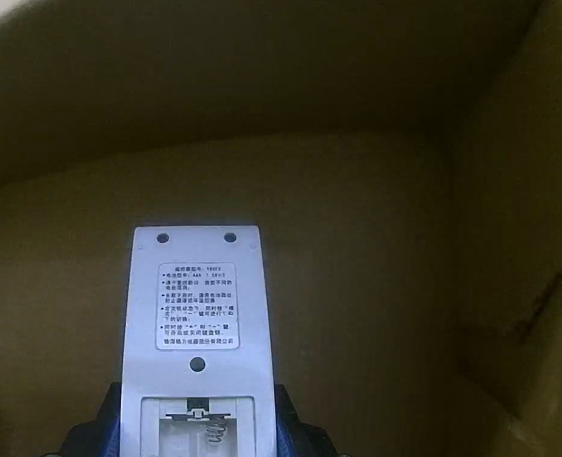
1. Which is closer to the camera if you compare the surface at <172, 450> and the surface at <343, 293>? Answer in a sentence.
Between the surface at <172, 450> and the surface at <343, 293>, the one more in the foreground is the surface at <172, 450>.
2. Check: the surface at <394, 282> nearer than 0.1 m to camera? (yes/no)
no
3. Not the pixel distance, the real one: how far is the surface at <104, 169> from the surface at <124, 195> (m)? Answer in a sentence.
The surface at <104, 169> and the surface at <124, 195> are 0.019 m apart.
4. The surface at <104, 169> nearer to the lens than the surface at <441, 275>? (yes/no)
no
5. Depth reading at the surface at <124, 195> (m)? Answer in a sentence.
The image puts the surface at <124, 195> at a depth of 0.164 m.
